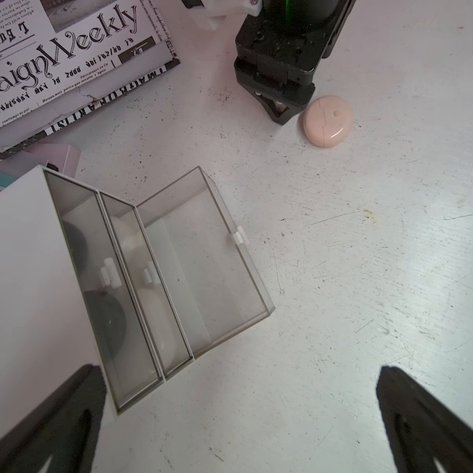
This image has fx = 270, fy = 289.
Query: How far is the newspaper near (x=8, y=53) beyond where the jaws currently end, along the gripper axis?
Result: Roughly 0.285 m.
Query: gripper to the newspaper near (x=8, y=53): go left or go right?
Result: Left.
